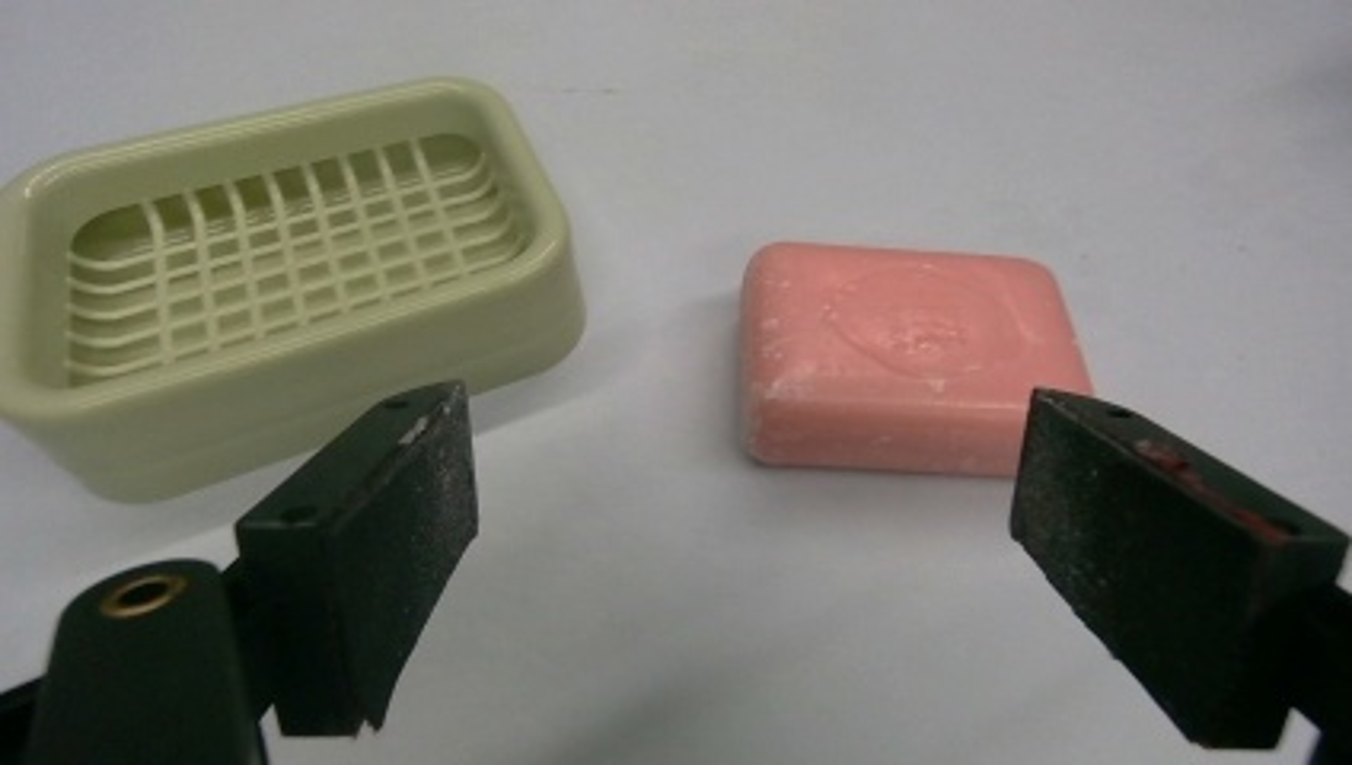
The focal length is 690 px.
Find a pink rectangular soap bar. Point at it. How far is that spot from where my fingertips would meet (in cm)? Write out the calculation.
Where the fingertips would meet: at (735, 428), depth ≈ 11.4 cm
Pink rectangular soap bar: at (903, 342), depth ≈ 15.2 cm
Forward = object depth - fingertip depth = 15.2 - 11.4 = 3.8 cm
Right of the fingertips ≈ 4.0 cm
Down from the fingertips ≈ -1.6 cm
Distance = √(forward² + right² + down²) = √(3.8² + 4.0² + (-1.6)²) = 5.7 cm
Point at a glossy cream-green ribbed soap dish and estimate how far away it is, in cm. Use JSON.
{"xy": [285, 262], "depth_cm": 17.3}
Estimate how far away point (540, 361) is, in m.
0.176
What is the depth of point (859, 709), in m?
0.137
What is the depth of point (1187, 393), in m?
0.185
